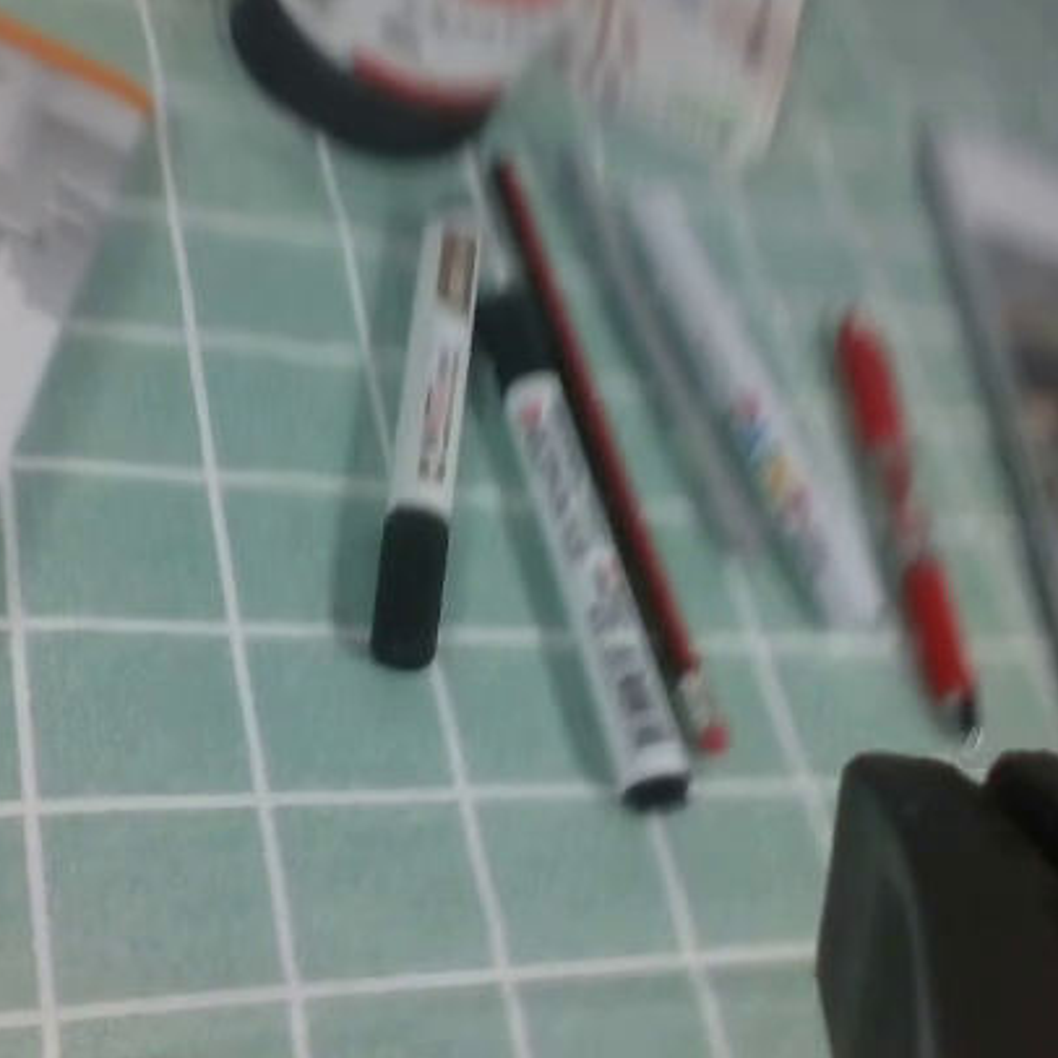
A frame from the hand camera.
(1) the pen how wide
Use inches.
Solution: 0.6 inches.
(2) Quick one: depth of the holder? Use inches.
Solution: 16.2 inches.
